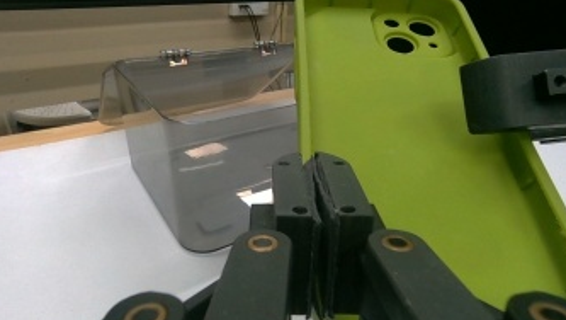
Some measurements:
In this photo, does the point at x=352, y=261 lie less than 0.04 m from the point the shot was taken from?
Nope
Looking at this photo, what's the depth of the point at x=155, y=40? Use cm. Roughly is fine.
138 cm
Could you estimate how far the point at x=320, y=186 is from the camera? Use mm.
92 mm
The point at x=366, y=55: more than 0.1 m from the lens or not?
Yep
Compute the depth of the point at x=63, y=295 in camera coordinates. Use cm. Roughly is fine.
21 cm
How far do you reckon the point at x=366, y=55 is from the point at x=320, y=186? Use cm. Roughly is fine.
13 cm
